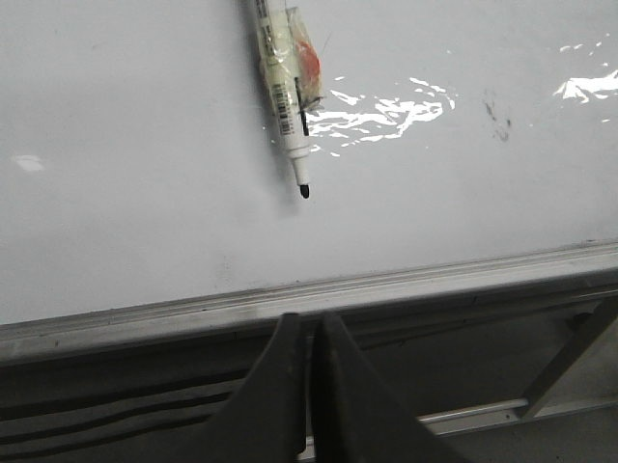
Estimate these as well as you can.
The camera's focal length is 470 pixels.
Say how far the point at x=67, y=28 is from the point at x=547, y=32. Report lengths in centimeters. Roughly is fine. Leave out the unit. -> 24
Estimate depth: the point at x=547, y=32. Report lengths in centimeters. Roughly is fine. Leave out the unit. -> 26
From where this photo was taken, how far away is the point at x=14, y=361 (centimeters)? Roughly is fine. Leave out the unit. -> 24
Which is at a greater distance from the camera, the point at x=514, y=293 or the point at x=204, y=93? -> point at x=514, y=293
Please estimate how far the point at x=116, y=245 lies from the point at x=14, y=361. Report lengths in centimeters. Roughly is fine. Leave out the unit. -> 8
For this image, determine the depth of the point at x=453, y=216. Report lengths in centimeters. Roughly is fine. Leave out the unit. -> 27
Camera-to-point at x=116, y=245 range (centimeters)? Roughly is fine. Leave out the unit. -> 24
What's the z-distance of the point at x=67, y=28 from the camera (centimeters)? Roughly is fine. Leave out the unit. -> 22
